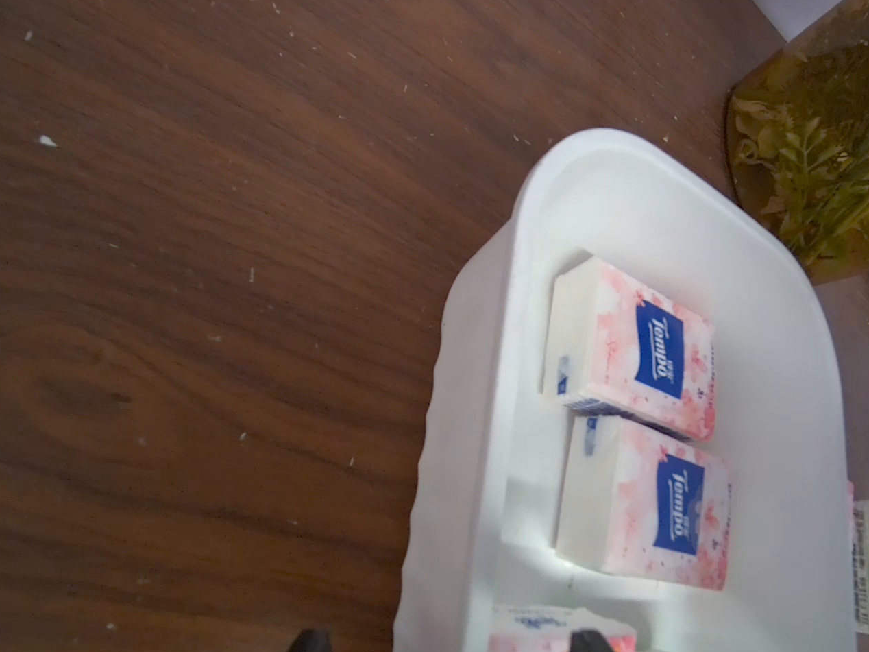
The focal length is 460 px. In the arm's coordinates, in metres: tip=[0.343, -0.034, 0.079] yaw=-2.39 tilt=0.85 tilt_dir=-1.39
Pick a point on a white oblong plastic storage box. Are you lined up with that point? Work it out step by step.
White oblong plastic storage box: pixel (610, 201)
Going straight down, the gripper lands at: (463, 641)
Gap right in the picture ≈ 0.067 m
Gap up in the picture ≈ 0.120 m
Picture right, in the arm's axes = (cos(yaw), sin(yaw)) = (cos(-2.39), sin(-2.39)) = (-0.731, -0.683)
Picture up, in the arm's axes = (-sin(yaw), cos(yaw)) = (0.683, -0.731)
Move = gap right · picture right + gap up · picture up = 0.067 · (-0.731, -0.683) + 0.120 · (0.683, -0.731) = (0.033, -0.133) m
Goal = tip + move = (0.343, -0.034) + (0.033, -0.133) = (0.376, -0.167) m
Distance to move = √(0.033² + (-0.133)²) = 0.137 m
Lined up (within 0.02 m)? 0.137 ≥ 0.02, so no
